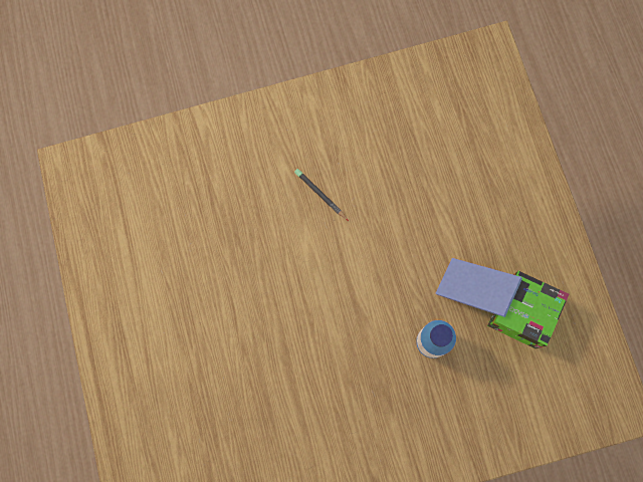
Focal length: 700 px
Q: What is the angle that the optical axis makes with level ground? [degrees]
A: approximately 77°
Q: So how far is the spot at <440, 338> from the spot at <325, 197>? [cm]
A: approximately 30.8 cm
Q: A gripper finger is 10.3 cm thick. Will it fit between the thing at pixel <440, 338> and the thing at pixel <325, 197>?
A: yes
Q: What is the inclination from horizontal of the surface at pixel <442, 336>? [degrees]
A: approximately 0°
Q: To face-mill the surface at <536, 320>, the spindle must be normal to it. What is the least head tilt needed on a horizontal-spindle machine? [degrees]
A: approximately 90°
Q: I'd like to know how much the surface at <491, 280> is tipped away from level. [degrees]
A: approximately 37°
